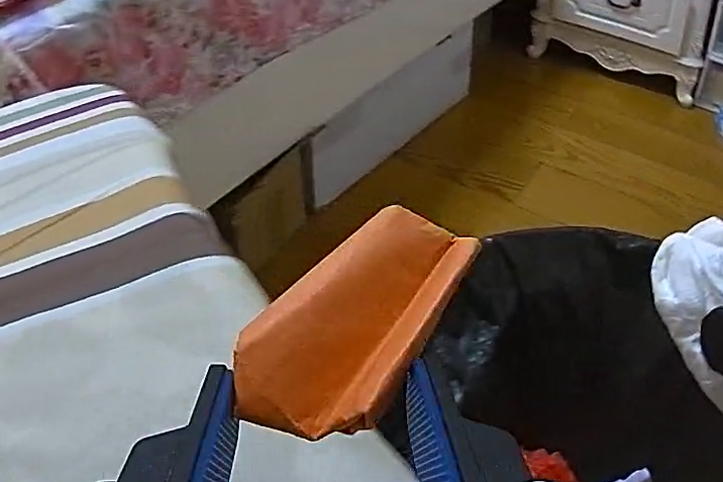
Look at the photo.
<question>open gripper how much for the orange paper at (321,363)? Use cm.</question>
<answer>2.8 centimetres</answer>
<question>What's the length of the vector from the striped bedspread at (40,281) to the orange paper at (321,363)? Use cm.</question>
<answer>16.2 centimetres</answer>
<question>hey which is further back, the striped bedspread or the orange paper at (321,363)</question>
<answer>the striped bedspread</answer>
